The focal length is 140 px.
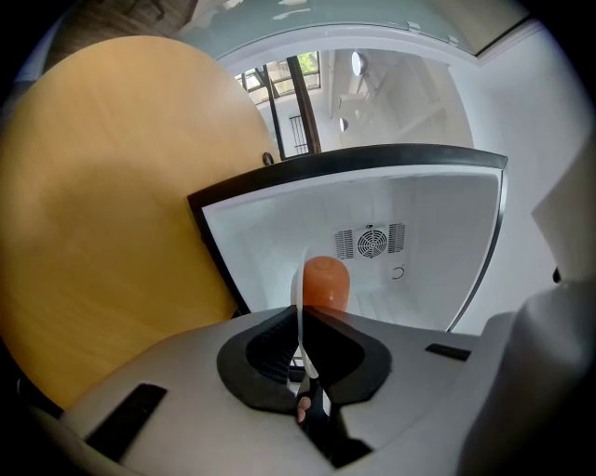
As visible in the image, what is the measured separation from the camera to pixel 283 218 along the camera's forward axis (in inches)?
14.17

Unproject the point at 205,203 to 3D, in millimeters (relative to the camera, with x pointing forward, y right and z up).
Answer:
(152, -115, 41)

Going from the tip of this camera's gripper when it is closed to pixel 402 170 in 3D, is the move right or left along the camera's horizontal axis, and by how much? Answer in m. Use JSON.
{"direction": "right", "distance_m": 0.092}

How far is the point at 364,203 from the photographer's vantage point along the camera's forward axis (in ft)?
1.04

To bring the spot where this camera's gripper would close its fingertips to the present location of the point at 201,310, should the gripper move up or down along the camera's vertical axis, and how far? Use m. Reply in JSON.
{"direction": "down", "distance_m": 0.057}

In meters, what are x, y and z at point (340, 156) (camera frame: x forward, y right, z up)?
(0.115, 0.038, 0.073)

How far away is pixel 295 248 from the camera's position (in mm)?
394

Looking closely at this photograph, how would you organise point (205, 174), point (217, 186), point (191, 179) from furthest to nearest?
1. point (205, 174)
2. point (191, 179)
3. point (217, 186)

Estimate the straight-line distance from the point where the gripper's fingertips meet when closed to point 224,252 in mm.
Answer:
137

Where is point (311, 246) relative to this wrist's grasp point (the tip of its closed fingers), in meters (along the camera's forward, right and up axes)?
(0.277, 0.027, 0.025)

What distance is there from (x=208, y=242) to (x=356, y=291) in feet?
1.43

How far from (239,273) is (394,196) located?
0.37m

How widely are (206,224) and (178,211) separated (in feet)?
0.17

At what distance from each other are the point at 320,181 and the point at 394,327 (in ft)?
0.42

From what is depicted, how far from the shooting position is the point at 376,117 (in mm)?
2926

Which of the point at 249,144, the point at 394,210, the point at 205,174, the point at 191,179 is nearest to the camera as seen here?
the point at 191,179

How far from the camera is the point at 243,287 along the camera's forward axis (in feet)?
0.68

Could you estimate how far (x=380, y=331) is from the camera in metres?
0.06

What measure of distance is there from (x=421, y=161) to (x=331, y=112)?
471.0 cm

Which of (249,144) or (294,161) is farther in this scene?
(249,144)

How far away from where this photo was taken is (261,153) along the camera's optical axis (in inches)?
17.76

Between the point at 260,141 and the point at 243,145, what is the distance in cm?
14.8

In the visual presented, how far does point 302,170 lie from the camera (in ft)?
0.41

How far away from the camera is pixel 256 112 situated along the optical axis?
1.452ft

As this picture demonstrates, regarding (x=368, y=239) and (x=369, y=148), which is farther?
(x=368, y=239)

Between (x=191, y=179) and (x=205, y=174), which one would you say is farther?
(x=205, y=174)

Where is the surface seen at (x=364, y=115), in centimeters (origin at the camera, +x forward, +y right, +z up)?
(300.2, 184.1, 341.0)
